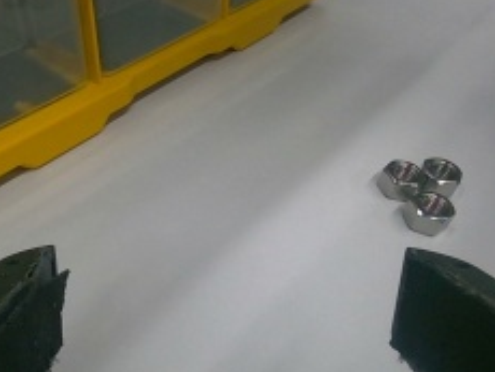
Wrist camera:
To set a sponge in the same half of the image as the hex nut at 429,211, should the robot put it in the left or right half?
right
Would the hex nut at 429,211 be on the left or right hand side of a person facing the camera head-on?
left
